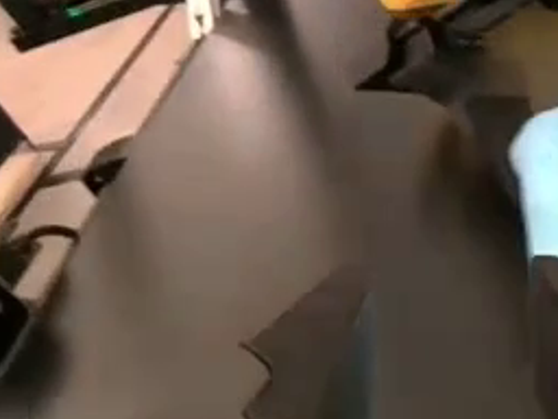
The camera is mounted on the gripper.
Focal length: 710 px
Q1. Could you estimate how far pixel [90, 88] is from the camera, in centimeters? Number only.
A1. 302.0

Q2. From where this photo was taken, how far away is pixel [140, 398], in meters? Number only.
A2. 0.302

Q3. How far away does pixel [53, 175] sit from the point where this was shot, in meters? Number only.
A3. 2.588

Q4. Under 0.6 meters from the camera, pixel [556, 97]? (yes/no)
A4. yes

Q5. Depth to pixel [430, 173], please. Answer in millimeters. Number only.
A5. 318

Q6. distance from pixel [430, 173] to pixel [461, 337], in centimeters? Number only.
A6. 9.4

